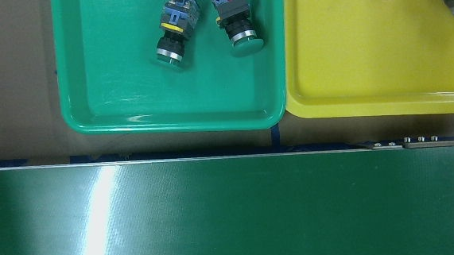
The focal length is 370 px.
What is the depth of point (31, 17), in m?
0.418
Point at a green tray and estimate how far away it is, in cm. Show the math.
Position in the image: (117, 88)
Opposite edges: (56, 57), (284, 52)
Size in pixels = √((284 − 56)² + (57 − 52)²) = 228 px
Actual size ≈ 25.1 cm
Depth = focal length × actual size / size in pixels = 370 × 25.1 / 228 = 40.7 cm
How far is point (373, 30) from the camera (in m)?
0.425
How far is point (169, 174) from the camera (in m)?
0.381
